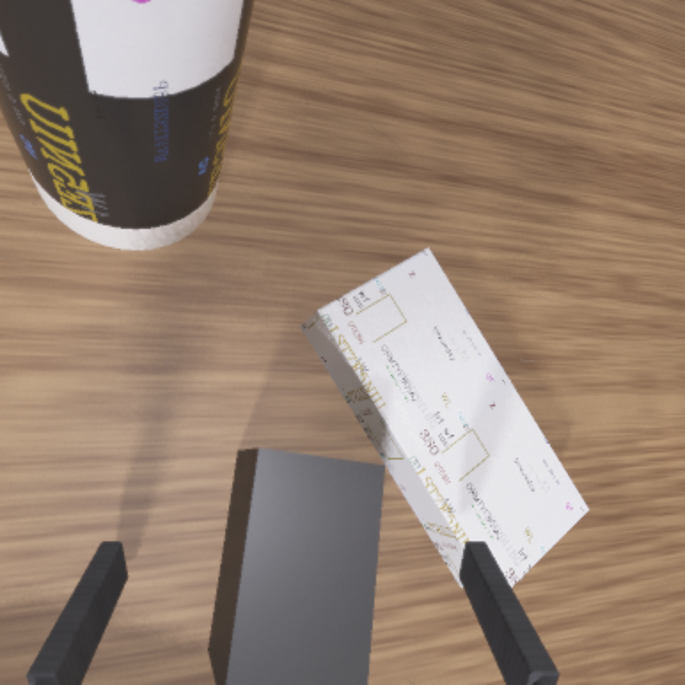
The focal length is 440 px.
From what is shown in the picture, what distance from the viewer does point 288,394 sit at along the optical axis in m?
0.161

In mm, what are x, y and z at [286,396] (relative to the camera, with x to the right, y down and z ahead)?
(-21, 20, 160)

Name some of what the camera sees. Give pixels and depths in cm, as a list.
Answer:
- block (297,582): 11.1 cm
- box (446,417): 15.9 cm

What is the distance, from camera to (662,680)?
7.57 inches

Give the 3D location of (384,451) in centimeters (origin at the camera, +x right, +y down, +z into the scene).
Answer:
(1.5, 4.1, 16.3)

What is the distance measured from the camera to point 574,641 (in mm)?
181

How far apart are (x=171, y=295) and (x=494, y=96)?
7.51 inches

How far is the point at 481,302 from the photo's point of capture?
0.206 metres

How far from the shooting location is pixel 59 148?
0.345 ft

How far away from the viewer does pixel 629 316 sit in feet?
0.783

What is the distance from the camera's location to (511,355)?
0.205 meters

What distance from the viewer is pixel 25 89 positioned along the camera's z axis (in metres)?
0.091

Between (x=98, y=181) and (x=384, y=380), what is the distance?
0.104 m

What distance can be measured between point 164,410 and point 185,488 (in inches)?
1.07
